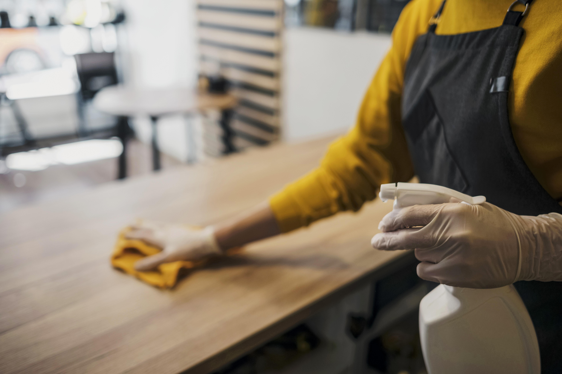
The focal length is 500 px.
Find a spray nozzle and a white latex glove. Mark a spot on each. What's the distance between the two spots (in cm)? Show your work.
Spray nozzle: pixel (424, 194), depth ≈ 54.0 cm
White latex glove: pixel (173, 242), depth ≈ 80.2 cm
Gap across the image ≈ 33.4 cm
Depth gap = 80.2 − 54.0 = 26.2 cm
Straight-line distance = √(gap across the image² + depth gap²) = √(33.4² + 26.2²) = 42.4 cm
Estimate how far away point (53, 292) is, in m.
0.739
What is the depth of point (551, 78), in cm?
54.5
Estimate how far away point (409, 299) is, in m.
1.015
